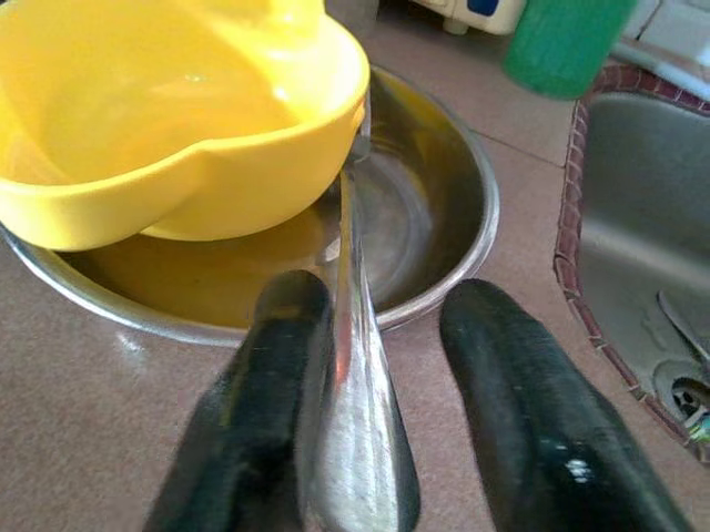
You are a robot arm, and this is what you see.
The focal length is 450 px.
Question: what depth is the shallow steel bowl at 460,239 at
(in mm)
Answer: 161 millimeters

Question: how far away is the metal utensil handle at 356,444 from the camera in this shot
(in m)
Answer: 0.080 meters

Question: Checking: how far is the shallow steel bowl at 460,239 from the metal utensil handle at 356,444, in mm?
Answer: 98 millimeters

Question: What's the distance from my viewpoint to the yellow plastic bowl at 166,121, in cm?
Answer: 17.0 centimeters

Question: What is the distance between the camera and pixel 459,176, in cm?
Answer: 17.9 centimeters

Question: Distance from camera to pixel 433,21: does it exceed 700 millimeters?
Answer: no

